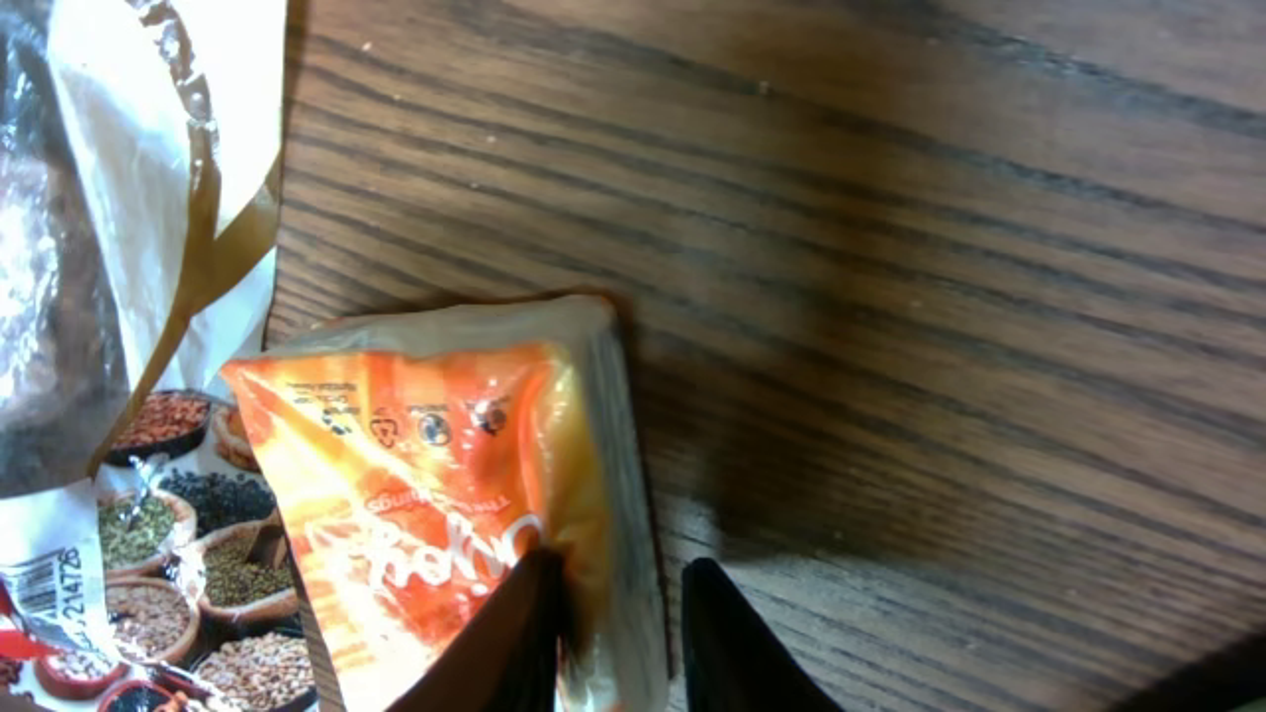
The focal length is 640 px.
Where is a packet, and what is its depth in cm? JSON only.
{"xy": [438, 418], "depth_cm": 8.8}
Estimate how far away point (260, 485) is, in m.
0.118
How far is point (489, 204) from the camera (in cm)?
9.6
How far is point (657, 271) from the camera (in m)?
0.091
